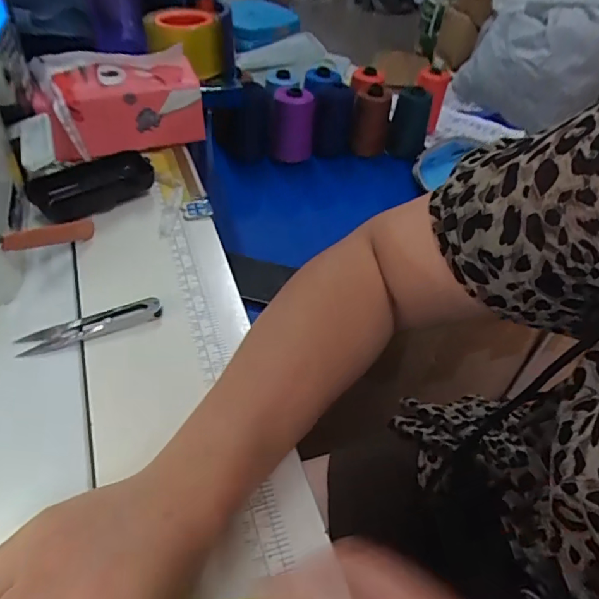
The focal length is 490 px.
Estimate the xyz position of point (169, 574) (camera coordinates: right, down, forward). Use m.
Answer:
(-0.057, 0.121, 0.216)

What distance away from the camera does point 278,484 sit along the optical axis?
296mm

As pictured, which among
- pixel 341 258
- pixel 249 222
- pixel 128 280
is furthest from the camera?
pixel 249 222

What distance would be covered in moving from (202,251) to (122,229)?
3.05 inches

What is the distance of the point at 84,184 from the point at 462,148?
0.724 meters

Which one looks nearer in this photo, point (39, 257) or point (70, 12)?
point (39, 257)

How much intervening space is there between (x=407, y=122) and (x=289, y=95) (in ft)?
0.872

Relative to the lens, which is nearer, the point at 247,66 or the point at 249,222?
the point at 249,222

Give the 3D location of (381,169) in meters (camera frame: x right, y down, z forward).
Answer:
(0.173, -0.272, 1.030)

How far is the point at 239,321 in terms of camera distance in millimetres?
380

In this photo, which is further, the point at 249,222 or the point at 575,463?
the point at 249,222

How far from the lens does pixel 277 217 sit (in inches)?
38.31

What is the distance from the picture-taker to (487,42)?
1992 millimetres

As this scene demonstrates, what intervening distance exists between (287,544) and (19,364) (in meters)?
0.222

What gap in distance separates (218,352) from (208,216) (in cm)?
16.3

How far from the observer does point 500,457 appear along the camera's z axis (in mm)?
424

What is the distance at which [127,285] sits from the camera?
396mm

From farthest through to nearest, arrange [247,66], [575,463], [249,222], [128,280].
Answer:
[247,66]
[249,222]
[128,280]
[575,463]

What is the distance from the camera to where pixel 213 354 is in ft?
1.182

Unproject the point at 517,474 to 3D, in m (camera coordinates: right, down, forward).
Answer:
(0.154, 0.124, 0.348)

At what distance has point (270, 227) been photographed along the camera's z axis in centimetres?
98.6

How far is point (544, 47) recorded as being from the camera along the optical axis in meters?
1.695

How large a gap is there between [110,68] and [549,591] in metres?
0.564
